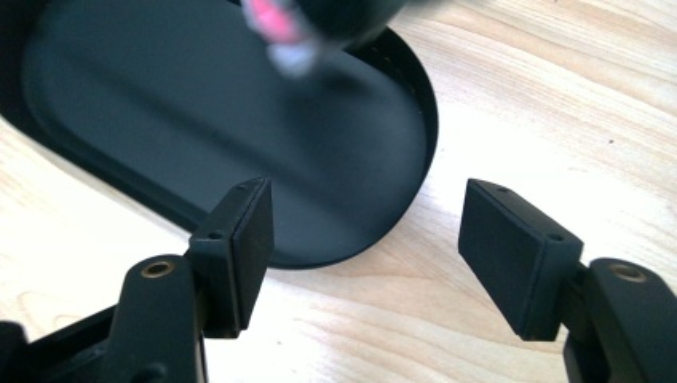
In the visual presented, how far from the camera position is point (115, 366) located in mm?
48

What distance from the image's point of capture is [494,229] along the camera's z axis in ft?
0.290

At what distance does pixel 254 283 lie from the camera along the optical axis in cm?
8.5

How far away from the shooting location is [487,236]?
3.60 inches

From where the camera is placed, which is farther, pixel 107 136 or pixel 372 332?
pixel 107 136

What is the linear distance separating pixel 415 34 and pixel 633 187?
0.155 metres

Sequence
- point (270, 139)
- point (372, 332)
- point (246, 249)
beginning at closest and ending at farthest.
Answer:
point (246, 249) → point (372, 332) → point (270, 139)

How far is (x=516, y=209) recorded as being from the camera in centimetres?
8.4

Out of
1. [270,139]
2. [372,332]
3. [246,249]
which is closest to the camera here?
[246,249]

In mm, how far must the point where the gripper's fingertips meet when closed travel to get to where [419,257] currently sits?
98

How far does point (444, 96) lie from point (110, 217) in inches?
8.77

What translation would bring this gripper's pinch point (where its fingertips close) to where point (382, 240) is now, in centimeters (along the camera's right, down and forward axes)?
(1.7, 2.2, 8.8)

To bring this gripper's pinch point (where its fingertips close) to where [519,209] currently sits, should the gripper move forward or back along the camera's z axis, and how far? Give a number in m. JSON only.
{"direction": "back", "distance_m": 0.029}

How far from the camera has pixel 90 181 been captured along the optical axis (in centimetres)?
22.5

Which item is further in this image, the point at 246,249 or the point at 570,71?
the point at 570,71

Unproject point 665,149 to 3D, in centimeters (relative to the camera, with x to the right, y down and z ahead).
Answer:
(18.6, -2.4, 19.6)

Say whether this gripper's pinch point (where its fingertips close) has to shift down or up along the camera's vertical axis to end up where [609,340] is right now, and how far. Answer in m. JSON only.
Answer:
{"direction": "down", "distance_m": 0.018}

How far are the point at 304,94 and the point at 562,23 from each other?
0.167 m

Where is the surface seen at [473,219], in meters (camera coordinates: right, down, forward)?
(0.039, 0.008, 0.101)

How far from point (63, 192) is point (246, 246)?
217mm

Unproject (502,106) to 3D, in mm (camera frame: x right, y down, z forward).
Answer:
(99, -51, 209)

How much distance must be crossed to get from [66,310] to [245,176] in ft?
0.448

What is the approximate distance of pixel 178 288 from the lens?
6.4cm

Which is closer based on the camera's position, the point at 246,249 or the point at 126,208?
the point at 246,249

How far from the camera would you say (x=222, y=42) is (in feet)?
0.760

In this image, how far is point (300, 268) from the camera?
0.197 m

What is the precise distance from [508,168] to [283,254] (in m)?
0.141
